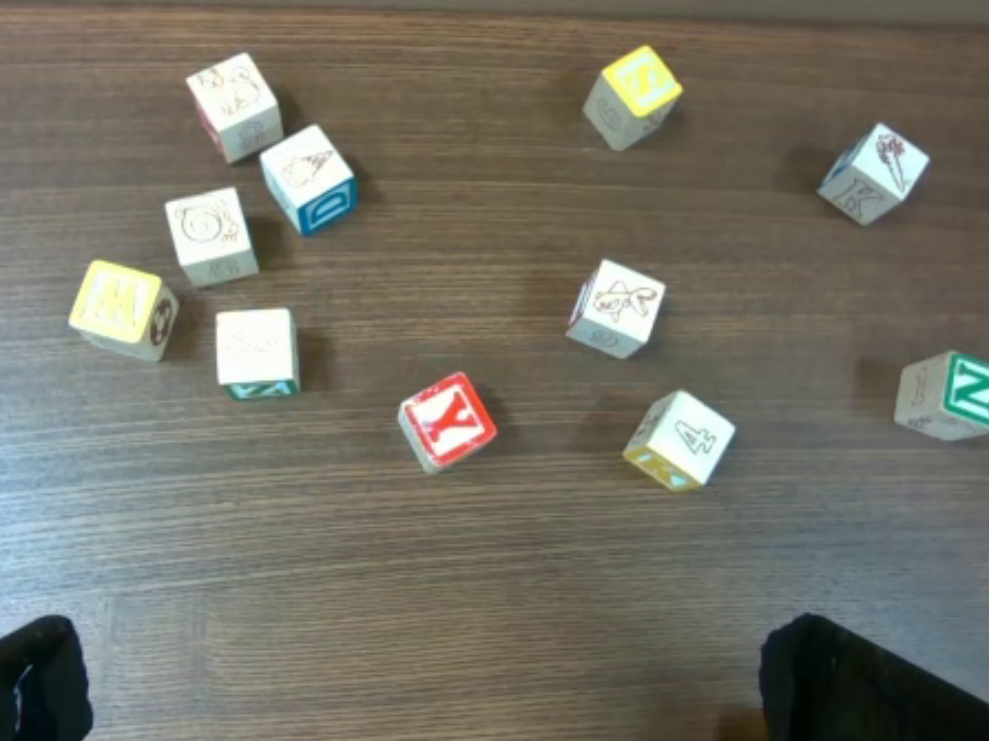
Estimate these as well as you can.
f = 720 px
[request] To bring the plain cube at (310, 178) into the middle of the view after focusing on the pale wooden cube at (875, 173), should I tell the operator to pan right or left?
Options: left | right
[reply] left
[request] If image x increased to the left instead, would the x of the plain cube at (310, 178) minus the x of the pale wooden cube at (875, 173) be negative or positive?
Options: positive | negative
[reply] positive
